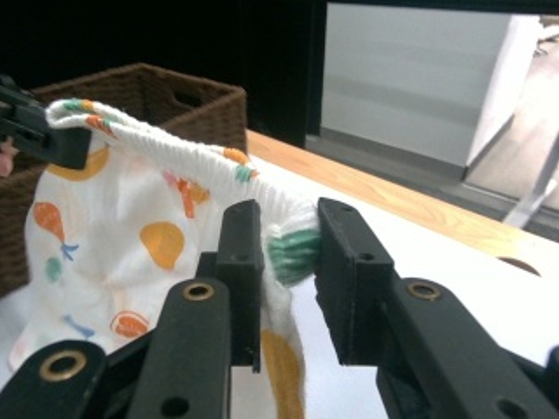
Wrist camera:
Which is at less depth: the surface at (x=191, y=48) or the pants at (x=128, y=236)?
the pants at (x=128, y=236)

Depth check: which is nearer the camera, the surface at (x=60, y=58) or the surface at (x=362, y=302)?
the surface at (x=362, y=302)

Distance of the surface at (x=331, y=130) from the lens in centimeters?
roughly 206.4cm

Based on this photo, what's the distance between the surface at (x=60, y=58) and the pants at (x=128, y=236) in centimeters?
roughly 104.3cm

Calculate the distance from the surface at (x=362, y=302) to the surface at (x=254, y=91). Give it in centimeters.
roughly 167.8cm

